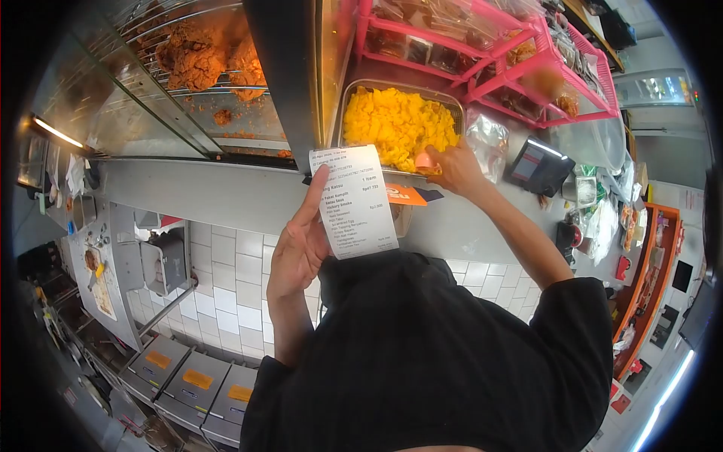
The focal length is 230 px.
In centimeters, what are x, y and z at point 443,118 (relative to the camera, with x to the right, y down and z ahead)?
(18.4, -24.9, 50.3)

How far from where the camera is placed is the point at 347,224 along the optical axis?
266mm

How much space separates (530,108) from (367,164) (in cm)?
61.1

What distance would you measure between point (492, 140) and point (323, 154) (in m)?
0.522

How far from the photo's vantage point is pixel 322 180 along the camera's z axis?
0.247 meters

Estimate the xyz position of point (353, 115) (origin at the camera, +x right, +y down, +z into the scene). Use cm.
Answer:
(-3.1, -23.0, 46.9)

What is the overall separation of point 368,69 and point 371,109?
175 millimetres

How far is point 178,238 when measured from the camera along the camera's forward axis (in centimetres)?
117.4

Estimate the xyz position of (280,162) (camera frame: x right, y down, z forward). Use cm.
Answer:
(-16.9, -11.4, 41.8)

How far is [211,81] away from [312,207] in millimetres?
215

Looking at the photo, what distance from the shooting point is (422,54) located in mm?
482

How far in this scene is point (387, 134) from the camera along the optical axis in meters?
0.486

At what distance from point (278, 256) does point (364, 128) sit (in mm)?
356

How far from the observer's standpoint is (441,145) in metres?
0.514

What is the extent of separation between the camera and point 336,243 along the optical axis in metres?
0.278

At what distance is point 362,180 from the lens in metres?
0.253

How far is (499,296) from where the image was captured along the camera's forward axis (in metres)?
1.585
